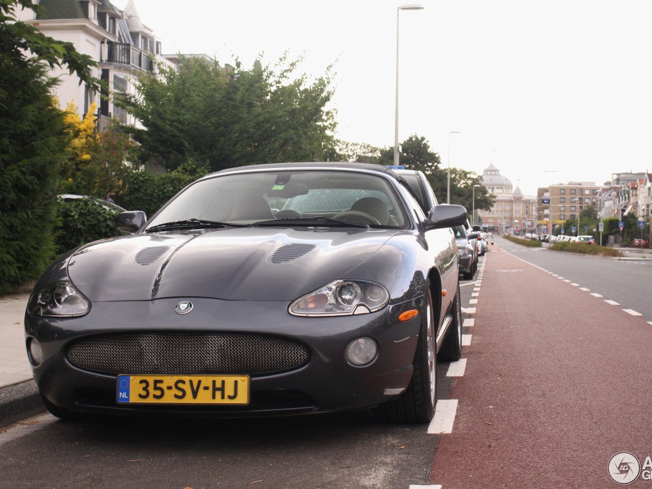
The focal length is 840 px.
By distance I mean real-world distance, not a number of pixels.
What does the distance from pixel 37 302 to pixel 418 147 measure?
2773 inches

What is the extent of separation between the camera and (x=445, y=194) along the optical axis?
245 ft

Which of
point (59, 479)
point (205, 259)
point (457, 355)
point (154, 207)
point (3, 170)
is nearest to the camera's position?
point (59, 479)

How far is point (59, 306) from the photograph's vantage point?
4.05m

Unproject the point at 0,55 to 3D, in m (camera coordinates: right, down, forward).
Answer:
(-4.01, -2.34, 10.34)

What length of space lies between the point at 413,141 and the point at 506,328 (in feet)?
214

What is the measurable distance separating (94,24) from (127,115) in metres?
5.43

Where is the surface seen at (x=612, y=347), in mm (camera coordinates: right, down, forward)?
(2634, 945, 7714)

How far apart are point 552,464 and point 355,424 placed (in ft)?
3.76

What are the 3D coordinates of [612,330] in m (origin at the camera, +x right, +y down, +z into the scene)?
(3.12, 0.94, 9.13)

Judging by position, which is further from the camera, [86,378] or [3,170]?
[3,170]

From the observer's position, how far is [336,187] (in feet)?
18.0

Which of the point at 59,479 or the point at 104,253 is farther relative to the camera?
the point at 104,253

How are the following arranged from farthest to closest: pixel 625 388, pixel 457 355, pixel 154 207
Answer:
pixel 154 207 > pixel 457 355 > pixel 625 388

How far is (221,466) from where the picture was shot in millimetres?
3697

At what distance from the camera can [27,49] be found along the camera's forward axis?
35.0 feet

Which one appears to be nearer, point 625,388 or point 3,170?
point 625,388

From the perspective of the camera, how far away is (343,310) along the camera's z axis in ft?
12.6

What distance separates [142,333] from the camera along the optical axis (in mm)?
3796

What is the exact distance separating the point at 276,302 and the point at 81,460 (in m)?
1.15

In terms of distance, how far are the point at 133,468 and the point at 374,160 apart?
61004 millimetres

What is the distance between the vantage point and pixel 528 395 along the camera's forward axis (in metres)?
5.38

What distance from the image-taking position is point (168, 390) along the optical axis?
376 centimetres
